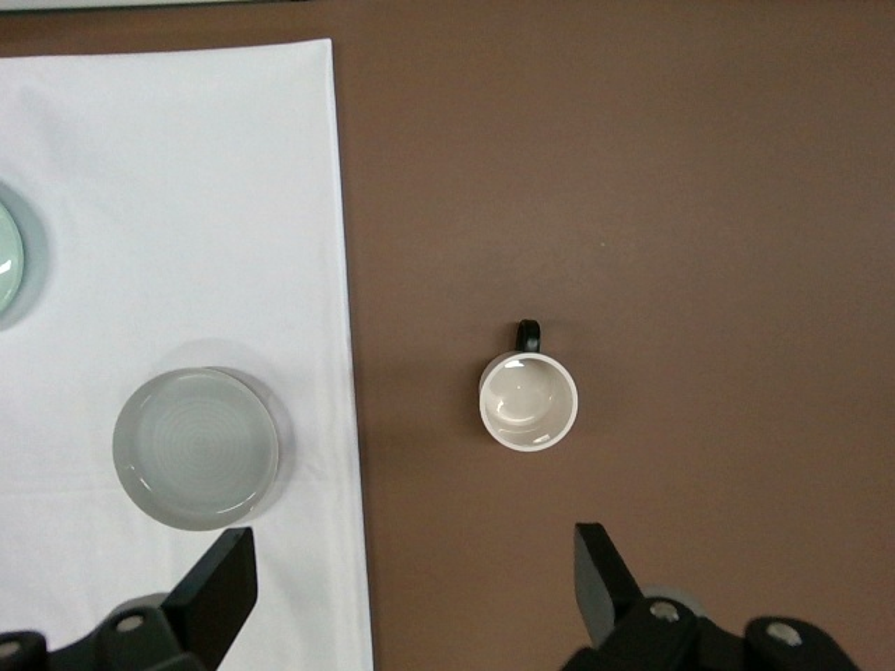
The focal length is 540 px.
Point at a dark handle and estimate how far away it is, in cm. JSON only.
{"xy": [529, 329], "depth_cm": 56.7}
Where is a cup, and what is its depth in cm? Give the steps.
Pixel: (526, 390)
Endpoints: (481, 417), (562, 367)
Size in the image = √((562 - 481)² + (417 - 367)²) = 95 px
True size ≈ 10.5 cm
Depth = focal length × true size / size in the image = 540 × 10.5 / 95 = 59.7 cm
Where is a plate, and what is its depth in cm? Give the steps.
Pixel: (193, 441)
Endpoints: (113, 448), (277, 448)
Size in the image = 277 - 113 = 164 px
True size ≈ 18.1 cm
Depth = focal length × true size / size in the image = 540 × 18.1 / 164 = 59.6 cm
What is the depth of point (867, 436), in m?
0.60
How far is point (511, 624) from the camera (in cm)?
61.3
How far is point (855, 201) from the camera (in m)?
0.58
